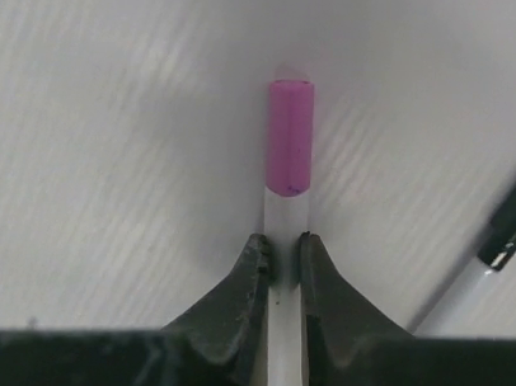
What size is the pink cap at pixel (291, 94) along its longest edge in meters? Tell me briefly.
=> around 0.032 m
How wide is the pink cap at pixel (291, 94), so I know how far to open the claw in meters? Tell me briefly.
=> Close to 0.012 m.
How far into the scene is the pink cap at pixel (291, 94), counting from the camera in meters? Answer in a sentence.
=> I'd say 0.132 m.
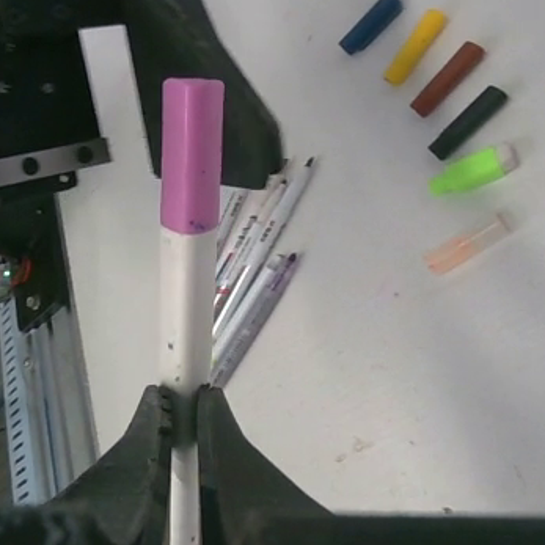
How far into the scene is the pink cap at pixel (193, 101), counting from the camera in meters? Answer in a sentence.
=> I'd say 0.117 m.
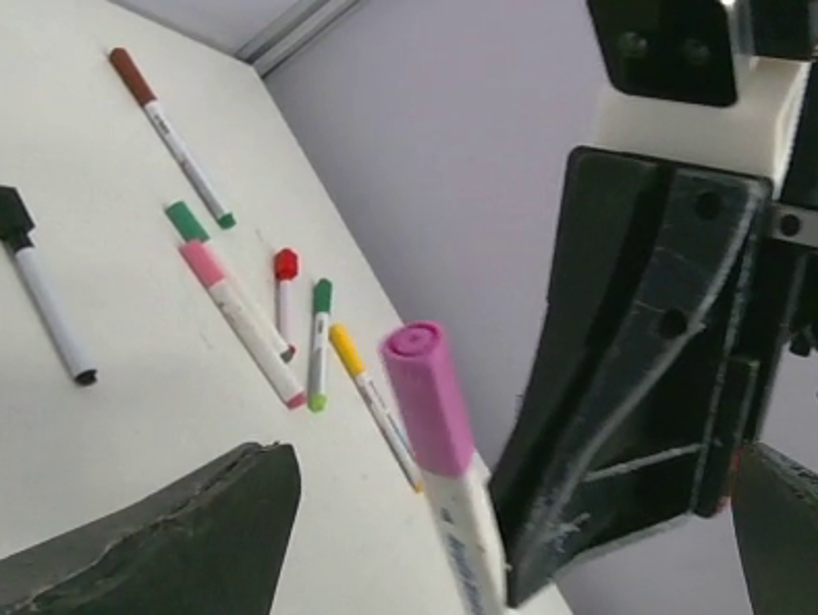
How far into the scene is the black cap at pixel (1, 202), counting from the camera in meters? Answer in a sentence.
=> I'd say 0.378 m.
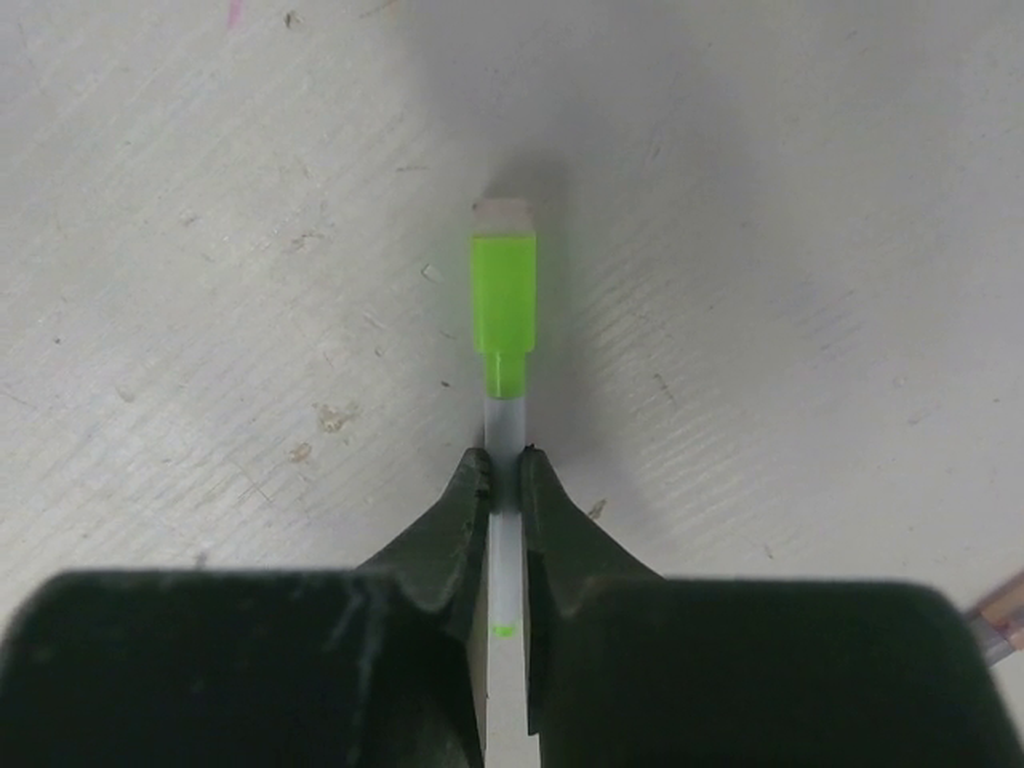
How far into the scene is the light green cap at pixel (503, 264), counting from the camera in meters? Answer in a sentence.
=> I'd say 0.121 m.
